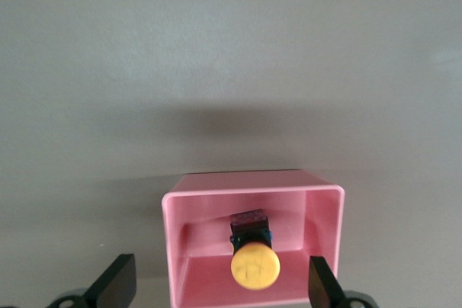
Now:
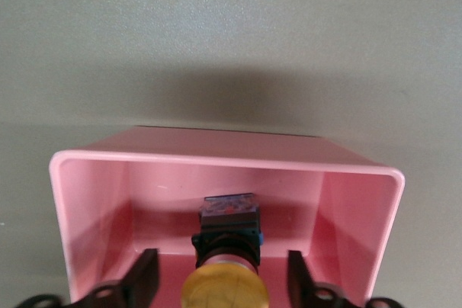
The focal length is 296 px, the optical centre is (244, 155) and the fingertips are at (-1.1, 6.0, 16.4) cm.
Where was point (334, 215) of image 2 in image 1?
[314, 218]
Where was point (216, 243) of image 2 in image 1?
[245, 239]
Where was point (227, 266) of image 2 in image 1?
[255, 246]
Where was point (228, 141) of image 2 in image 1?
[246, 178]
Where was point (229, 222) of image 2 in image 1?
[251, 226]
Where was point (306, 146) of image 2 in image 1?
[291, 177]
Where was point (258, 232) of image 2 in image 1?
[268, 231]
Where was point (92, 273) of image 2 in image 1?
[176, 270]
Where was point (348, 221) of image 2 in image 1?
[321, 219]
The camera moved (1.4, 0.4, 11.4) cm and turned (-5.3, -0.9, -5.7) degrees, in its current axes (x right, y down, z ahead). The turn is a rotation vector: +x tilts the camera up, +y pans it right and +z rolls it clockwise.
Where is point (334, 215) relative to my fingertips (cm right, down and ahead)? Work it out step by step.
In image 1: (314, 218)
Lens distortion: small
Without the rotation = (314, 218) rotated by (5.3, 0.9, 5.7) degrees = (313, 197)
Disparity in x = 313 − 334 = -21 px
Pixels from centre = 313 − 244 = 69 px
Depth = (focal length × move right − pixels from centre × move ahead) / disparity = (296 × 1.4 − 69 × 11.4) / (-21) = (414.4 − 786.6) / (-21) = -372.2 / (-21) = 17.7 cm
Right of the camera = (x − centre x) × depth / focal length = (334 − 244) × 17.7 / 296 = 5.4 cm
Down from the camera = (y − centre y) × depth / focal length = (215 − 155) × 17.7 / 296 = 3.6 cm
From the fingertips = (right, down, depth) − fingertips = (5.4, 3.6, 17.7) − (-1.1, 6.0, 16.4) = (6.5, -2.4, 1.3) cm
Between the fingers? no
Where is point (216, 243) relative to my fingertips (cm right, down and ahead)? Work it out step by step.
In image 1: (245, 239)
Lens distortion: small
Without the rotation = (245, 239) rotated by (5.3, 0.9, 5.7) degrees = (243, 210)
Disparity in y = 210 − 243 = -33 px
Pixels from centre = 210 − 155 = 55 px
Depth = (focal length × move down − pixels from centre × move ahead) / disparity = (296 × 0.4 − 55 × 11.4) / (-33) = (118.4 − 627) / (-33) = -508.6 / (-33) = 15.4 cm
Right of the camera = (x − centre x) × depth / focal length = (216 − 244) × 15.4 / 296 = -1.5 cm
Down from the camera = (y − centre y) × depth / focal length = (243 − 155) × 15.4 / 296 = 4.6 cm
From the fingertips = (right, down, depth) − fingertips = (-1.5, 4.6, 15.4) − (-1.1, 6.0, 16.4) = (-0.4, -1.4, -1.0) cm
Between the fingers? maybe
